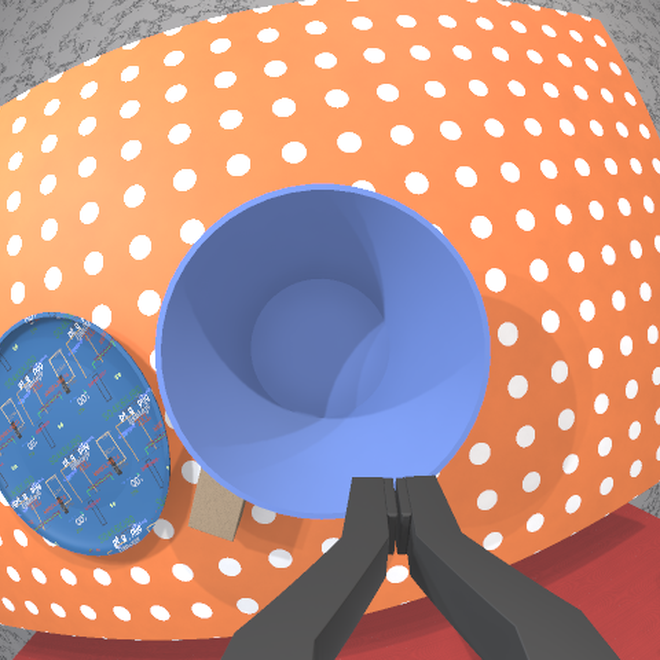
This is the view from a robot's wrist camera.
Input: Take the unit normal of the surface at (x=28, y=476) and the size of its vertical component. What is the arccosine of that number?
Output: 8°
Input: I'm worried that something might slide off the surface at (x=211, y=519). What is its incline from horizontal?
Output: 0°
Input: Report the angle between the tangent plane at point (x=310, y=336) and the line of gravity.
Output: 90°
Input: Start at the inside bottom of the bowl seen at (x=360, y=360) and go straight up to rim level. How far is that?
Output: 0.11 m
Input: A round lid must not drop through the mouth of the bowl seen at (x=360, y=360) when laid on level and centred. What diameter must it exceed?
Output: 0.22 m
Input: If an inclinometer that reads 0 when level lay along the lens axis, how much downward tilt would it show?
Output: 87°
